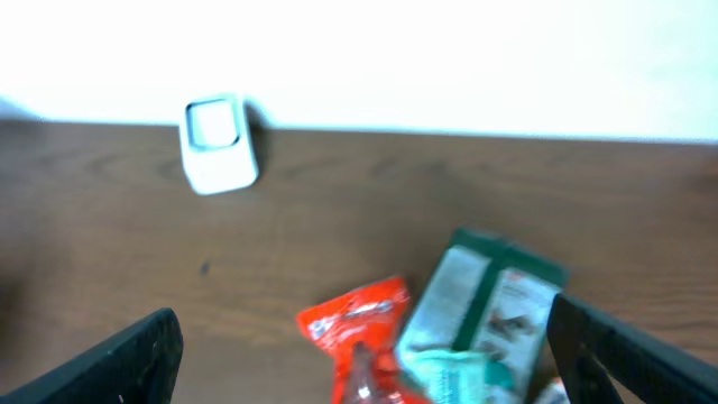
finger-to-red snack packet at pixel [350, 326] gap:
279 mm.
